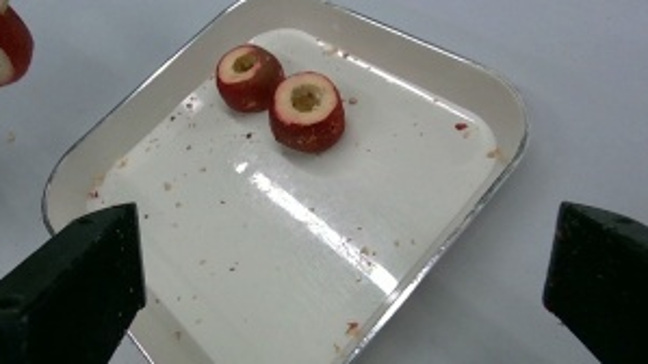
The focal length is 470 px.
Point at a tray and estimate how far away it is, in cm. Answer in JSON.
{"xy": [503, 115], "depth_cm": 16.5}
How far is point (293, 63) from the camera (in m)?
0.218
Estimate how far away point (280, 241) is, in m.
0.173
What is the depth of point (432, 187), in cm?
16.8
